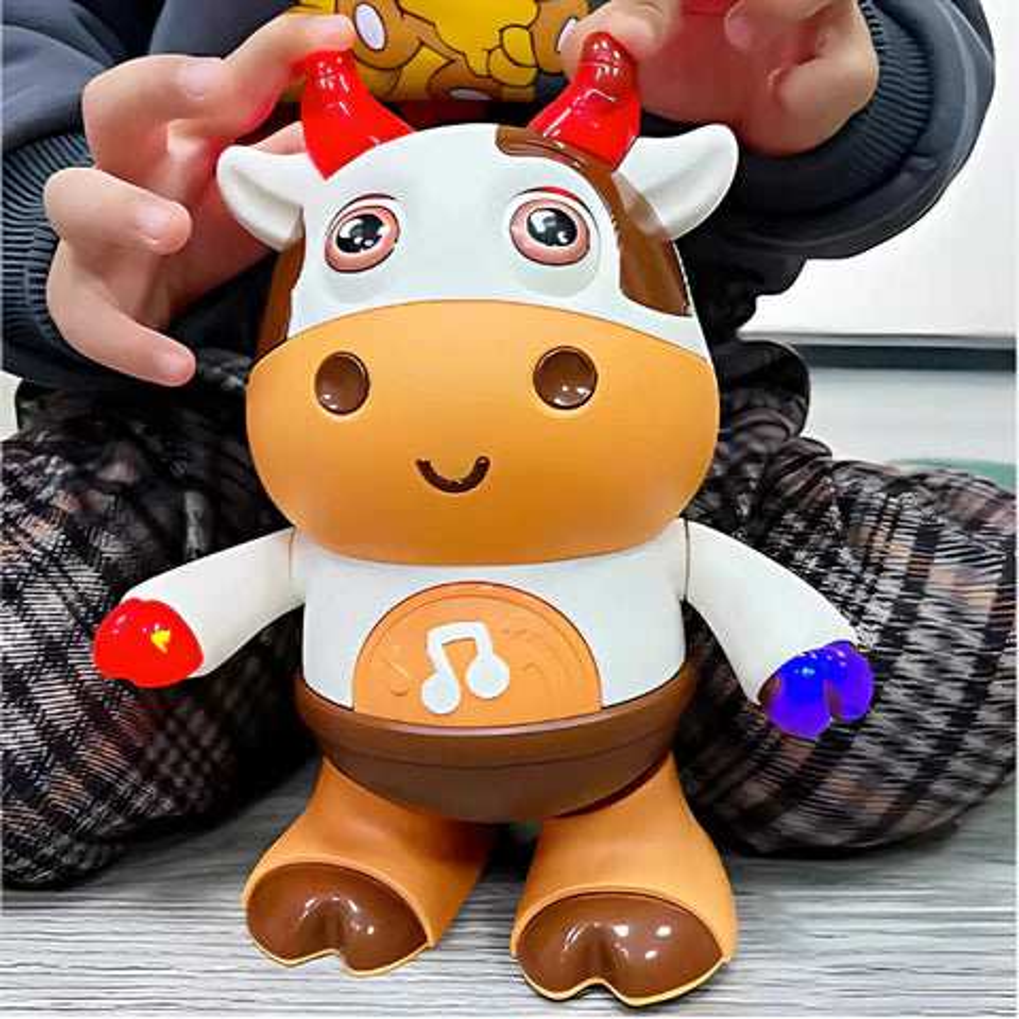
Looking at the picture, what's the actual width of the cow toy at (495, 536)? (Unit: inches) No need to be exact. Just the number.
6
If you stretched a string from the orange belly panel at (476, 661) straight to the cow toy at (495, 536), how long would it be? (Unit: inches) No need to be exact. Just the number.
1
Do you know how wide the toy leg at (627, 899) is? (Unit: inches) No need to be exact. Just the number.
2
I need the width of the toy cow head. (Unit: inches) No need to be exact. Just the number.
5
Please tell me how long the orange belly panel is. (Unit: inches) No need to be exact. Just the number.
2
